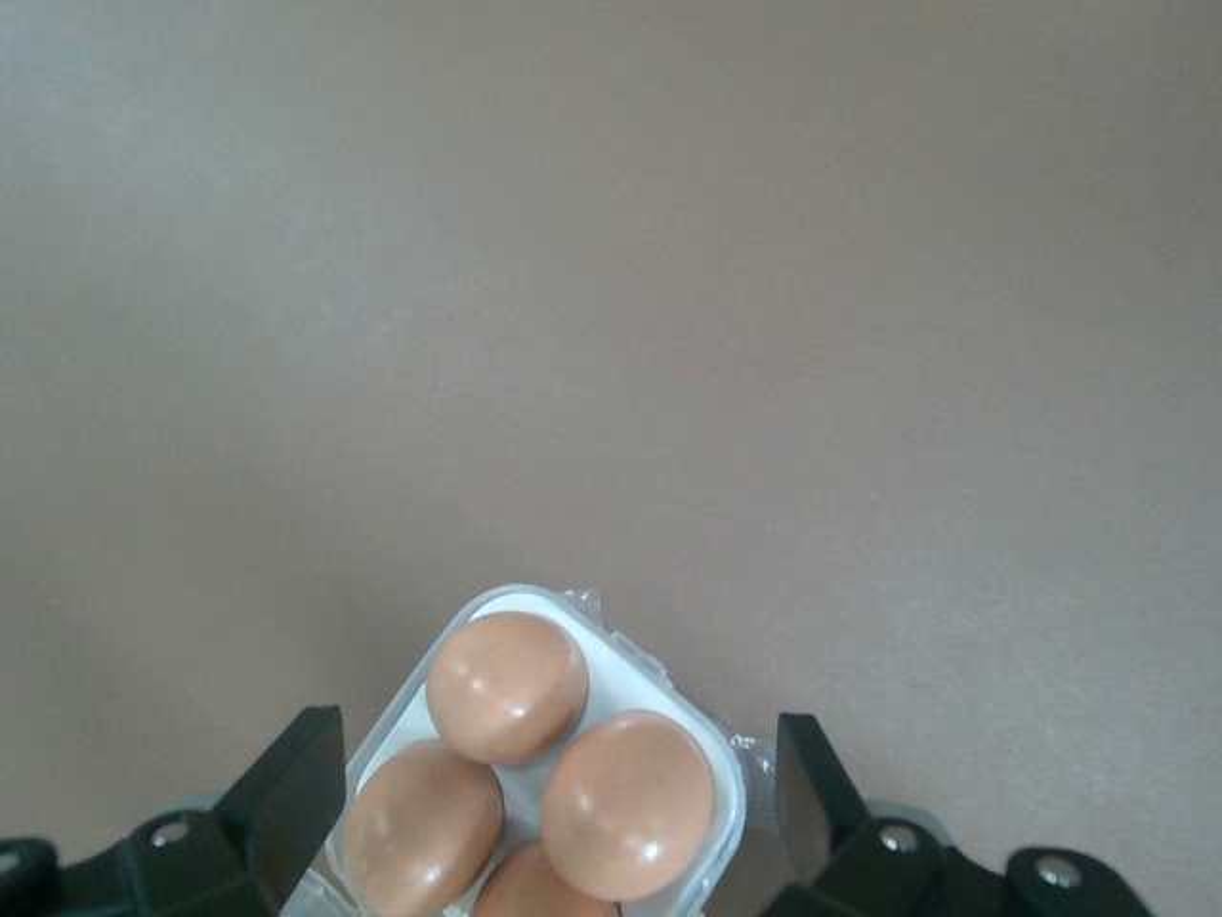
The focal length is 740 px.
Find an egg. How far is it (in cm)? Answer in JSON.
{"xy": [631, 793], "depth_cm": 18.1}
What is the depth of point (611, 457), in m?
0.270
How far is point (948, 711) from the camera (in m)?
0.215
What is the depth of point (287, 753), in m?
0.129
